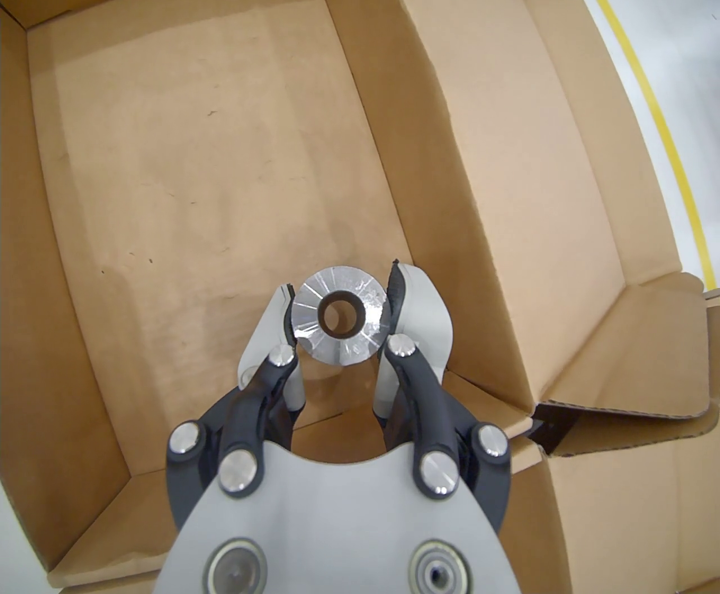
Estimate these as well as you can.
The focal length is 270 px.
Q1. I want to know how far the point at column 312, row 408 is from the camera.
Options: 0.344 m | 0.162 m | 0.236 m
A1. 0.162 m

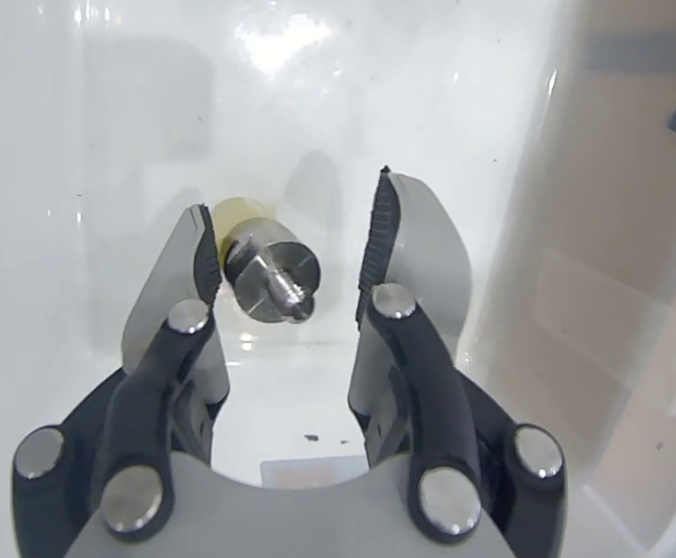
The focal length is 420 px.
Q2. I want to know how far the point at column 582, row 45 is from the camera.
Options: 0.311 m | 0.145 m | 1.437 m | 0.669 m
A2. 0.145 m

